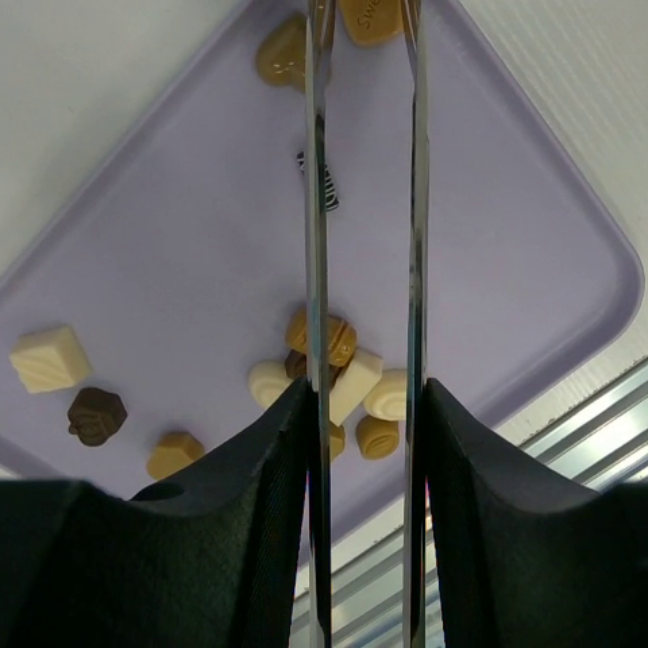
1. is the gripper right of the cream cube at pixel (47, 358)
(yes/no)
Yes
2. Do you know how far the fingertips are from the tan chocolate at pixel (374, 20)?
0.143 meters
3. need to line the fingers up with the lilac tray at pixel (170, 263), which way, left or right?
Left
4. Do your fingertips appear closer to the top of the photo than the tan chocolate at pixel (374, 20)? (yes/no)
No
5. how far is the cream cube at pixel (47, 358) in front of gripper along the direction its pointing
0.063 meters
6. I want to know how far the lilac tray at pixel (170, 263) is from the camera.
0.242 meters
